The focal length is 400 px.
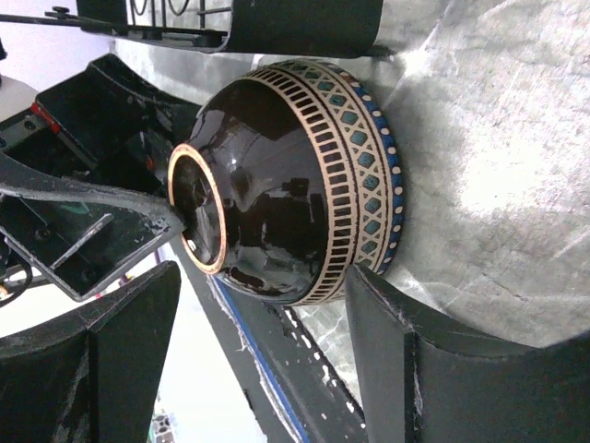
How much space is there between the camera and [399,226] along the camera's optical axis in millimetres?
153

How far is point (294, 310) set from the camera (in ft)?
0.80

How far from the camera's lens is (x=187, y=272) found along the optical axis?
417 millimetres

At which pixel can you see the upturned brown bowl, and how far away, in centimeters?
[294,185], 13.4 centimeters

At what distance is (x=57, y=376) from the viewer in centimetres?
6.6

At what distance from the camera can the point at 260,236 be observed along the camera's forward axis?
0.14 m

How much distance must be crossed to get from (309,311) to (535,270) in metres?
0.13

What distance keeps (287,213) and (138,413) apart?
7.4 centimetres

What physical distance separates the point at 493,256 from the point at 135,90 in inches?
8.56

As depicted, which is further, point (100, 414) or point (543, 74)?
point (543, 74)

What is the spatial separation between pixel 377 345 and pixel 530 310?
5.0cm

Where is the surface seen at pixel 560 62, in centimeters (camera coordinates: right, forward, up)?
(6.7, 10.3, 4.0)

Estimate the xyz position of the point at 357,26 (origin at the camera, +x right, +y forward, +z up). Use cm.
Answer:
(1.9, 12.5, 6.1)

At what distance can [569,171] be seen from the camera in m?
0.10

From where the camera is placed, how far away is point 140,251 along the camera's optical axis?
0.18 meters

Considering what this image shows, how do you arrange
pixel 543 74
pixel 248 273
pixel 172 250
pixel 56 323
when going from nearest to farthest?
pixel 56 323 < pixel 543 74 < pixel 248 273 < pixel 172 250

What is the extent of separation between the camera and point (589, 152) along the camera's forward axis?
3.94 inches

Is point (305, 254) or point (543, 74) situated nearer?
point (543, 74)
